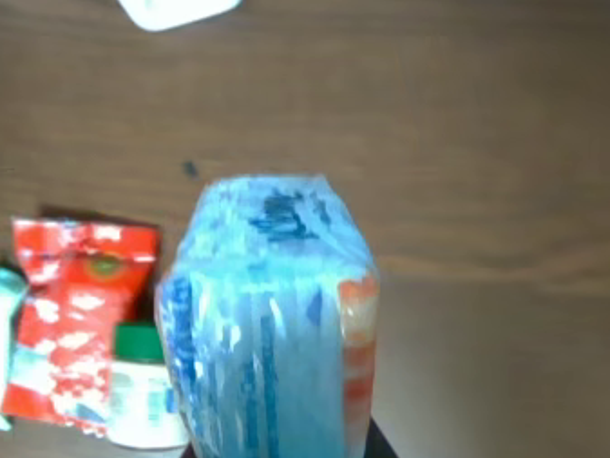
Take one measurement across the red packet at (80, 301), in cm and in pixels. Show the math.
True span ≈ 15.6 cm
Opposite edges: (71, 424), (86, 223)
Apparent span = √((86 - 71)² + (424 - 223)²) = 202 px
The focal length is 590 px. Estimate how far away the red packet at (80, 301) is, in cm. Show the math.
Depth = focal length × true span / apparent span = 590 × 15.6 / 202 = 45.6 cm
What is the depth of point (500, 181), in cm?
43.5
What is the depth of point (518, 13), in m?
0.443
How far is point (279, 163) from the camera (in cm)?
46.5
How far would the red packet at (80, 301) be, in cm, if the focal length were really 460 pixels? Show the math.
Depth = focal length × true span / apparent span = 460 × 15.6 / 202 = 35.5 cm
